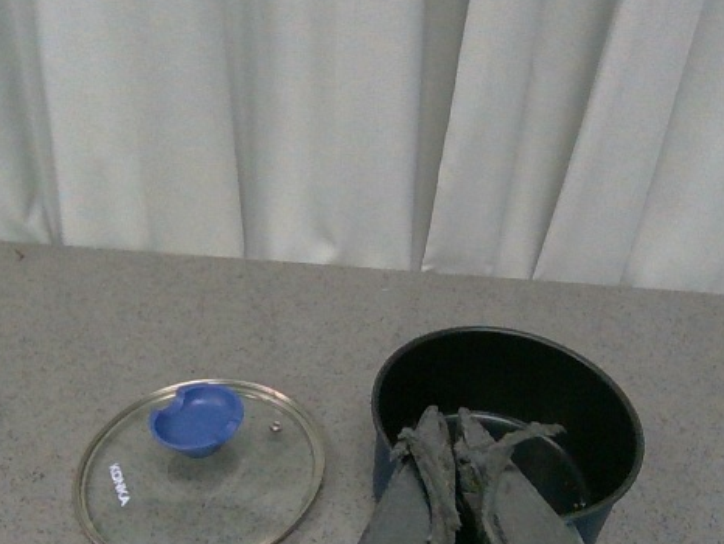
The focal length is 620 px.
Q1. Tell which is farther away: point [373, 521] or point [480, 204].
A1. point [480, 204]

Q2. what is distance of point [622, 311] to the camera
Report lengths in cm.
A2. 64

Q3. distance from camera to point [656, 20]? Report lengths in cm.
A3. 53

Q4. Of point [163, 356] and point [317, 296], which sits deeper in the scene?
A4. point [317, 296]

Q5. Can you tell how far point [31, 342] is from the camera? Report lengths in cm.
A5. 56

